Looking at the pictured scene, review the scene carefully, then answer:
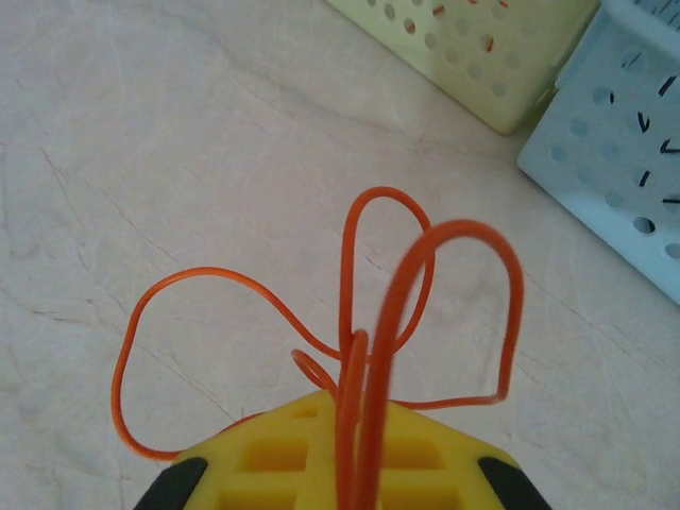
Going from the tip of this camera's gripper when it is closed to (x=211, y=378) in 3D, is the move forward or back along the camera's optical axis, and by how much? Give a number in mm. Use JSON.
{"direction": "forward", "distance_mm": 53}

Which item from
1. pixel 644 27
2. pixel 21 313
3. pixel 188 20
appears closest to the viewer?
pixel 644 27

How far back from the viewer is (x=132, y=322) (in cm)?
15.3

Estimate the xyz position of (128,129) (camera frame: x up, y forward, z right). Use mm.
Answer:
(60, 196, -98)

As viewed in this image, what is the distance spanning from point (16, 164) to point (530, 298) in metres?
0.229

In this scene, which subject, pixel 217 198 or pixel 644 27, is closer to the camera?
pixel 644 27

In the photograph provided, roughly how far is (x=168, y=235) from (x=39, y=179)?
6.4cm

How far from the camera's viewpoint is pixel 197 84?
0.214 m

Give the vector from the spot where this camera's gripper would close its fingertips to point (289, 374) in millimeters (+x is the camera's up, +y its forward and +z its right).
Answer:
(-7, 56, -18)

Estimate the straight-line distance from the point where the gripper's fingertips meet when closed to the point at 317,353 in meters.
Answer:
0.061

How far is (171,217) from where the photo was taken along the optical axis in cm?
17.6

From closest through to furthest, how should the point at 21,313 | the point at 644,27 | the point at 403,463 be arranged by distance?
the point at 403,463 → the point at 644,27 → the point at 21,313

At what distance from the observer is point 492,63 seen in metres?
0.190

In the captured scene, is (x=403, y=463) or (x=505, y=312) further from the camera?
(x=505, y=312)

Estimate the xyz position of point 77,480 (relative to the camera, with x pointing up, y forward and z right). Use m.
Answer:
(-0.070, 0.128, -0.080)

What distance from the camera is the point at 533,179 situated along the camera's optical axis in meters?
0.196

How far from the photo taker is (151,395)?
14.2cm

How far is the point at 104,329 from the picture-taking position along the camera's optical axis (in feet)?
0.495

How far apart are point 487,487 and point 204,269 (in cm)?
13.3

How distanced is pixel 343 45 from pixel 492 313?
171mm

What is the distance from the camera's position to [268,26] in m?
0.241

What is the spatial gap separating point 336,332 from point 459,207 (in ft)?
0.271

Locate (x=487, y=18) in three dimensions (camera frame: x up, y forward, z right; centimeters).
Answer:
(10.2, 17.7, 6.5)

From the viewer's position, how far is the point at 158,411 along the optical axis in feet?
0.458

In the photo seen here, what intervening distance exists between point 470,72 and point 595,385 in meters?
0.150

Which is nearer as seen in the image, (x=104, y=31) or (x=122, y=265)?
(x=122, y=265)

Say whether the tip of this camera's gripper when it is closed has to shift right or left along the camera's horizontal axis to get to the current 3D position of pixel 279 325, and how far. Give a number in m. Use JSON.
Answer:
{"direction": "left", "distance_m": 0.022}
